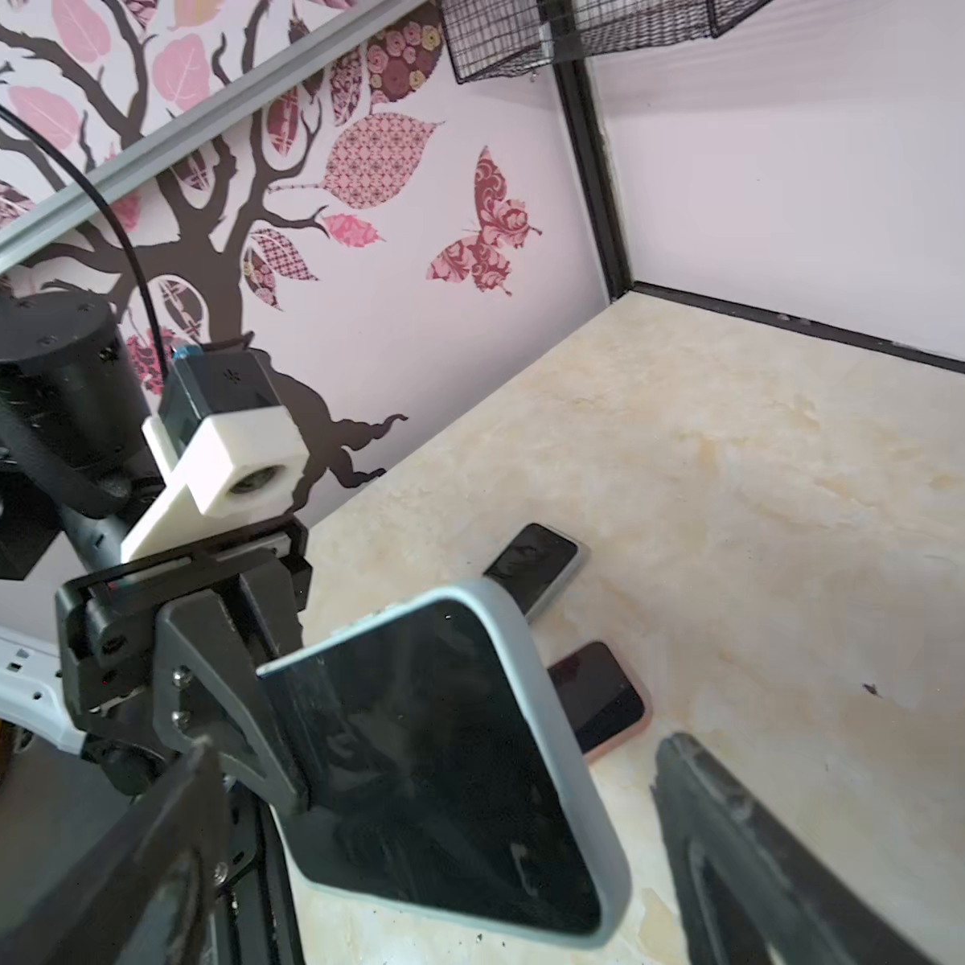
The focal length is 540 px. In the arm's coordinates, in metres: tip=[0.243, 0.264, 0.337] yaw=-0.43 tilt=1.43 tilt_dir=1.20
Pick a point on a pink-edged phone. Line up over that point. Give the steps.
Pink-edged phone: pixel (596, 700)
Where the gripper would land: (511, 868)
Offset right in the image ≈ 0.008 m
Offset up in the image ≈ 0.186 m
Image right, in the arm's axes = (cos(yaw), sin(yaw)) = (cos(-0.43), sin(-0.43)) = (0.909, -0.417)
Image up, in the arm's axes = (-sin(yaw), cos(yaw)) = (0.417, 0.909)
Move = offset right × image right + offset up × image up = 0.008 × (0.909, -0.417) + 0.186 × (0.417, 0.909) = (0.085, 0.166) m
Target = tip + move = (0.243, 0.264) + (0.085, 0.166) = (0.328, 0.430) m
Length of the move = √(0.085² + 0.166²) = 0.186 m
Already lined up (within 0.02 m)? 0.186 ≥ 0.02, so no
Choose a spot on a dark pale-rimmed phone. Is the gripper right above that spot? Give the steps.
Dark pale-rimmed phone: pixel (533, 561)
Where the gripper would land: (511, 868)
Offset right in the image ≈ -0.017 m, after correcting for the viewing angle (in raw pixels, the point is right of the landing spot)
Offset up in the image ≈ 0.327 m
Image right, in the arm's axes = (cos(yaw), sin(yaw)) = (cos(-0.43), sin(-0.43)) = (0.909, -0.417)
Image up, in the arm's axes = (-sin(yaw), cos(yaw)) = (0.417, 0.909)
Move = offset right × image right + offset up × image up = -0.017 × (0.909, -0.417) + 0.327 × (0.417, 0.909) = (0.121, 0.304) m
Target = tip + move = (0.243, 0.264) + (0.121, 0.304) = (0.364, 0.568) m
Length of the move = √(0.121² + 0.304²) = 0.327 m
Lined up (within 0.02 m)? 0.327 ≥ 0.02, so no
